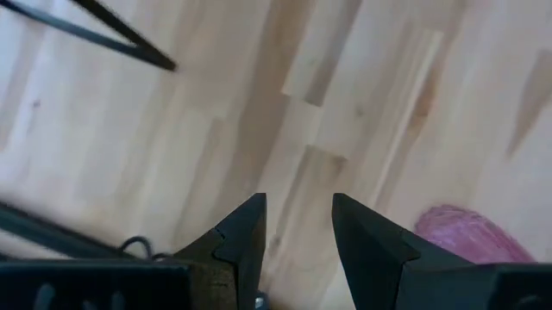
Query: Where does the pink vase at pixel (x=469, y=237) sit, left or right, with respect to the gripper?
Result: right
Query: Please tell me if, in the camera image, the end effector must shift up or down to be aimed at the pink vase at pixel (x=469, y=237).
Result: down
